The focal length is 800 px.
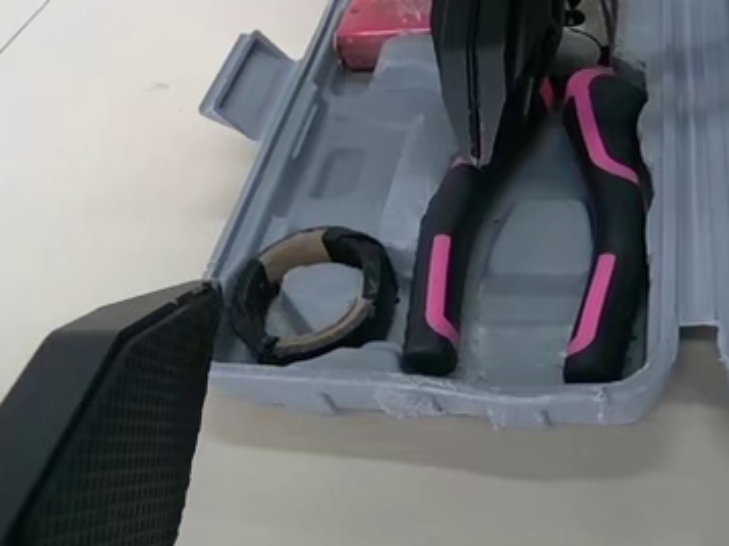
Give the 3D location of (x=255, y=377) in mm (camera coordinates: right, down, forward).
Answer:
(-26, 25, 192)

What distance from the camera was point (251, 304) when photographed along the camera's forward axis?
21.9 centimetres

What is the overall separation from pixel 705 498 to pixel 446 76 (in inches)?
4.71

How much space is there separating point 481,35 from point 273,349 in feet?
0.312

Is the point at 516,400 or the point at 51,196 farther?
the point at 51,196

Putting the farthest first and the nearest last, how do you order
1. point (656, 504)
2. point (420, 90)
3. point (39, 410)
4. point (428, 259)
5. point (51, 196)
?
point (51, 196) > point (420, 90) > point (428, 259) > point (656, 504) > point (39, 410)

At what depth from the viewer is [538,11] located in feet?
0.665

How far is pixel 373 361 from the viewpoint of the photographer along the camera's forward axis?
192 mm

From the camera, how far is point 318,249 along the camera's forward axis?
8.79 inches

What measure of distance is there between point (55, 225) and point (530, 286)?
174mm

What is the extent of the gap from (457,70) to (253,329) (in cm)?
8.6

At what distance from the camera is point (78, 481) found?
0.219 feet

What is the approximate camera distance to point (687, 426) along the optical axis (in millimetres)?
171

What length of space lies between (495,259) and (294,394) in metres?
0.062

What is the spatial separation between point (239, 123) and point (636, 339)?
0.137 metres

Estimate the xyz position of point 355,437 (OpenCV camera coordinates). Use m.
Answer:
(-0.002, 0.039, 0.195)

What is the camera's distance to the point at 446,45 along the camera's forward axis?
20.6 cm

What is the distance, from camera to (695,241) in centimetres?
18.6

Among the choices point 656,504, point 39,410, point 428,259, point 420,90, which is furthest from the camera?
point 420,90

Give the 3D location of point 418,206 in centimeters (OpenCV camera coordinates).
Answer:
(1.5, -1.9, 22.4)

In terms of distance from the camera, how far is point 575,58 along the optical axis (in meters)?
0.237

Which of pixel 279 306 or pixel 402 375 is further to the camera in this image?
pixel 279 306

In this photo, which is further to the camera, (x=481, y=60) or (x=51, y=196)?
(x=51, y=196)
